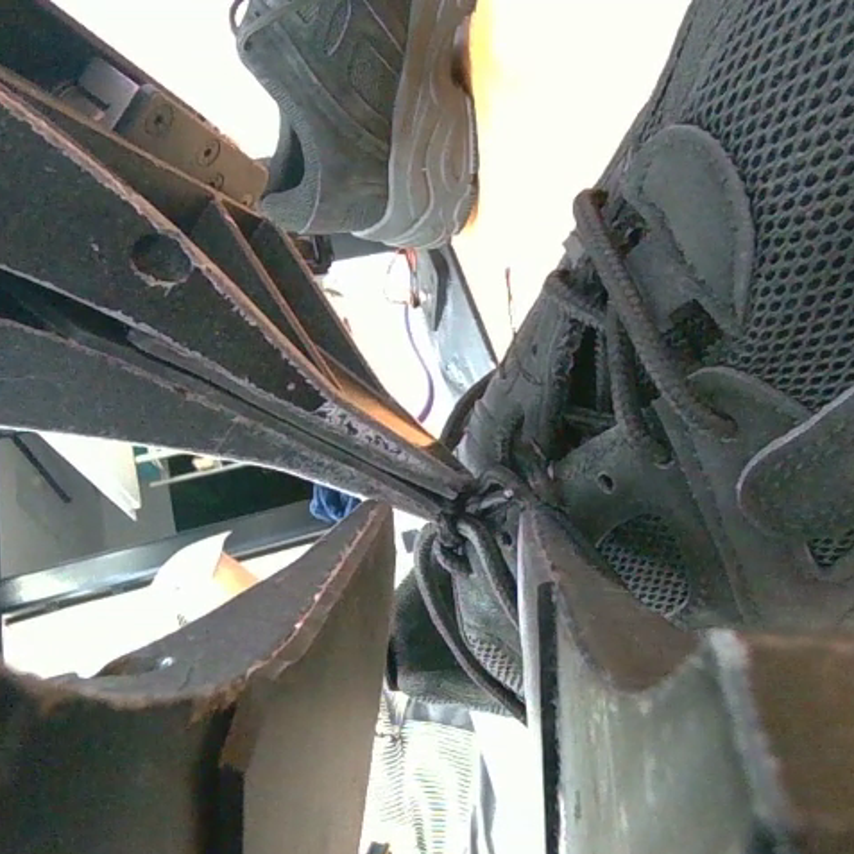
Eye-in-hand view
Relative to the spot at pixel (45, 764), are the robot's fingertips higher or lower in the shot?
The robot's fingertips are higher in the shot.

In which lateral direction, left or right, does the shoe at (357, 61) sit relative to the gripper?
For the shoe at (357, 61), it's left.

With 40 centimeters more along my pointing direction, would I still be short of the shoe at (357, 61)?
No.

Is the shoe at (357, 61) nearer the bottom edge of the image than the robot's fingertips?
No.

